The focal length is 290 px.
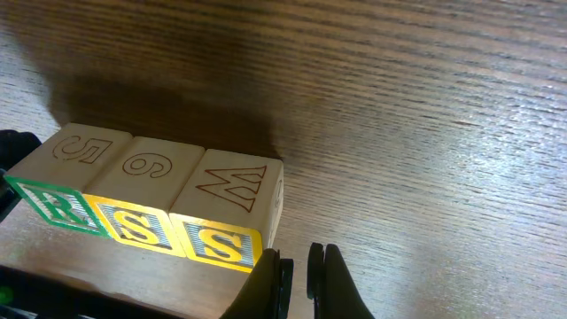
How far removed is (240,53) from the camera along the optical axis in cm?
8.0

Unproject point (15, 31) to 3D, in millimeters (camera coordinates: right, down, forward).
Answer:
(-86, -41, 93)

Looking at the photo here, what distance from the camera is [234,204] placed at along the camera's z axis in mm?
89

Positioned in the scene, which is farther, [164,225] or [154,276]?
[154,276]

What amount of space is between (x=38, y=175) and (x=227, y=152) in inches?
2.48

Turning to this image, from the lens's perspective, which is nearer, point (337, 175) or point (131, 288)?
point (337, 175)

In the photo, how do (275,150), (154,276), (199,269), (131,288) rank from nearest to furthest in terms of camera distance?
(275,150), (199,269), (154,276), (131,288)

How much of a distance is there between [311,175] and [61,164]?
0.088m

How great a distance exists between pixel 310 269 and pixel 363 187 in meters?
0.038

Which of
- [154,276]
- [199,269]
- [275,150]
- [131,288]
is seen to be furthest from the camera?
[131,288]

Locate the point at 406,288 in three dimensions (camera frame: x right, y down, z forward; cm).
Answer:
(6.4, 6.7, 14.7)

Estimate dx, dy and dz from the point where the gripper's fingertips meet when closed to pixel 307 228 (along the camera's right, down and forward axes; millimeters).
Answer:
(12, -3, 35)

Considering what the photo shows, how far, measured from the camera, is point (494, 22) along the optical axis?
2.44 inches

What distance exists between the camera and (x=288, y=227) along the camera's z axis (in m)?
0.133

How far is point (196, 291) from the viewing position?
222 millimetres

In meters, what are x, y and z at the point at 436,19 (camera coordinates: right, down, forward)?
(0.035, -0.031, 0.064)

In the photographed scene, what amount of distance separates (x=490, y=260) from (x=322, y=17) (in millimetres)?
117

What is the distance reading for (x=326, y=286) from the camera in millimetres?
65

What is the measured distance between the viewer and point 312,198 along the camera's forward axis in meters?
0.115

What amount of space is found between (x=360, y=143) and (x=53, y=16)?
0.333 ft

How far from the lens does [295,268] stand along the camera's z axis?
0.158 m

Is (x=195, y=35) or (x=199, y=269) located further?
(x=199, y=269)

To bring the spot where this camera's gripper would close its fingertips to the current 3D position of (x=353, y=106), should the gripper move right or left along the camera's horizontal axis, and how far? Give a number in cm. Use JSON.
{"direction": "right", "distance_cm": 2.1}

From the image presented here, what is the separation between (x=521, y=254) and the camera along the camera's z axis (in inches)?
4.32

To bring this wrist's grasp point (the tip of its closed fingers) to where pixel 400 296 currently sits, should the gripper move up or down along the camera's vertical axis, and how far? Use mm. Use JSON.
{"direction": "down", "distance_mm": 40}

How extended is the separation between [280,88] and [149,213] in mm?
56

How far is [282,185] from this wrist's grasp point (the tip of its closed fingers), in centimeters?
2.9
